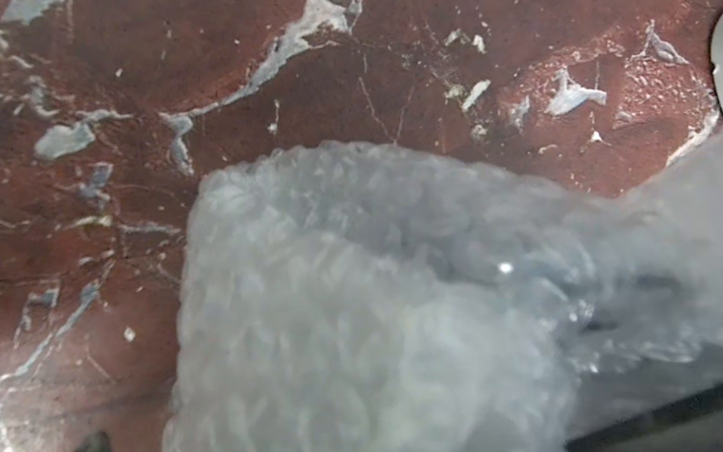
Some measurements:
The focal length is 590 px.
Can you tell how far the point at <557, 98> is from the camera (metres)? 0.199 m.
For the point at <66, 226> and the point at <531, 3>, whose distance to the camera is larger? The point at <531, 3>.
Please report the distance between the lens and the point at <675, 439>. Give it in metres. 0.111 m.
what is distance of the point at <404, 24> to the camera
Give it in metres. 0.167 m.
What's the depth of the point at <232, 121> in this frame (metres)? 0.148 m.
